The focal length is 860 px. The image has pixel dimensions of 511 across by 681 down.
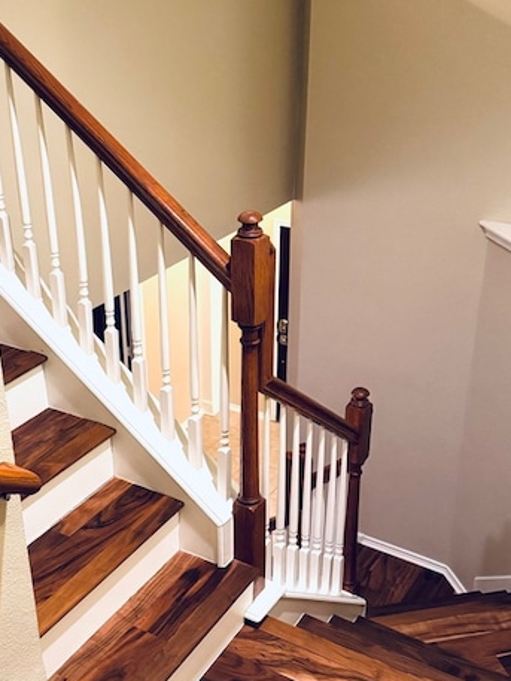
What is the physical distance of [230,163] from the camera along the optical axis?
3.95 metres

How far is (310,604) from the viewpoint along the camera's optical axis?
10.0 feet

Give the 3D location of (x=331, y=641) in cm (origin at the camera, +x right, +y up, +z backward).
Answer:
(24, -95, -271)

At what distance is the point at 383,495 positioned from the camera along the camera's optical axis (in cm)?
472

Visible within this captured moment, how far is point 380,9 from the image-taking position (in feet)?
13.0

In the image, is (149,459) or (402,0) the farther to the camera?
(402,0)

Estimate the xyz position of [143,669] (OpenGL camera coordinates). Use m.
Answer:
(-0.28, -0.83, -2.13)

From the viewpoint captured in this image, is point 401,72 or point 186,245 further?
point 401,72

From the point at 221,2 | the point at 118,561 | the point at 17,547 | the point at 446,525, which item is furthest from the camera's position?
the point at 446,525

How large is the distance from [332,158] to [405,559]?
7.13ft

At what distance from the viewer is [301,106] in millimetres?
4316

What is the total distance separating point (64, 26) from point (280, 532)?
1837 mm

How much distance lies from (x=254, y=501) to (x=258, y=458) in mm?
135

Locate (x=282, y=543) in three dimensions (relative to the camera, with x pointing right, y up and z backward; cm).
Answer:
(8, -65, -273)

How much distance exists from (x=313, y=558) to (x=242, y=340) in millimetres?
962

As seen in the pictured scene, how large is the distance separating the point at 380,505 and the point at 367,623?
160 cm

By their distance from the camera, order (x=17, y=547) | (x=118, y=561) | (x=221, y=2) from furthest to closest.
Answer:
1. (x=221, y=2)
2. (x=118, y=561)
3. (x=17, y=547)

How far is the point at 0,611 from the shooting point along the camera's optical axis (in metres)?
1.55

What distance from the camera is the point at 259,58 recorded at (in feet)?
13.0

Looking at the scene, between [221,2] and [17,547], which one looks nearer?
[17,547]

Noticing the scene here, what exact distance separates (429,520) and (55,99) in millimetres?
3208

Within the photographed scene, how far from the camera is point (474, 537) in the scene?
171 inches

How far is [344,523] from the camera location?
315 centimetres
